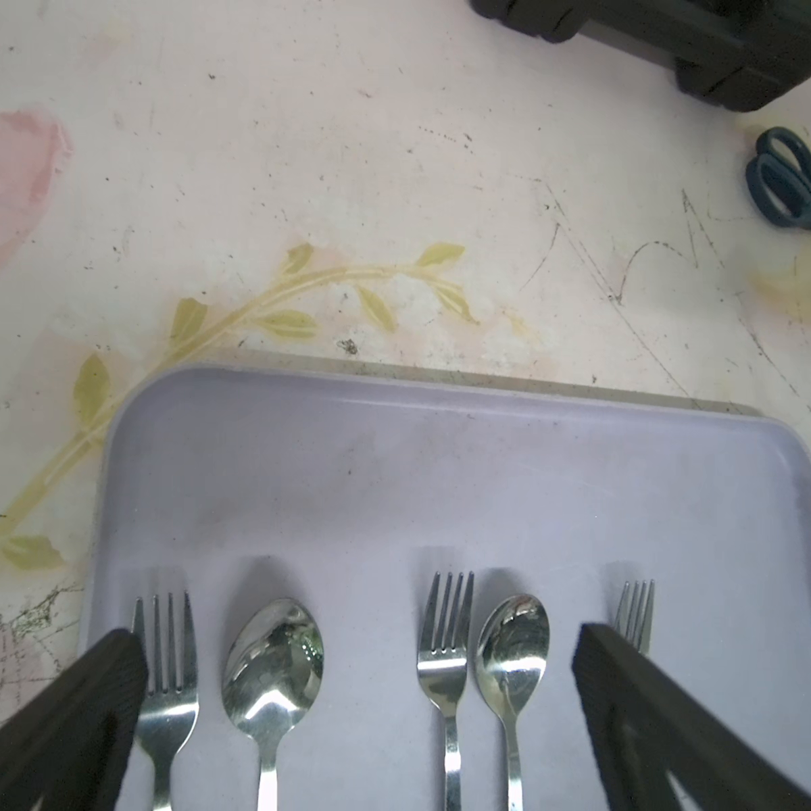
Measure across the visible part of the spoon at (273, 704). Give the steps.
Actual size ≈ 3.4 cm
Edge pixels: (223, 686), (304, 715)
Size in pixels = sqrt((304 - 223)^2 + (715 - 686)^2) = 86 px
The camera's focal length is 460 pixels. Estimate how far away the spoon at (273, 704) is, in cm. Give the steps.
Distance from the camera = focal length * actual size / size in pixels = 460 * 3.4 / 86 = 18.2 cm
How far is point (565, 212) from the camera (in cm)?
26.6
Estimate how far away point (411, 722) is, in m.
0.195
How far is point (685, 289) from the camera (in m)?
0.281
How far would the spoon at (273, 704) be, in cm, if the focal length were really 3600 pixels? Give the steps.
Distance from the camera = focal length * actual size / size in pixels = 3600 * 3.4 / 86 = 142.3 cm
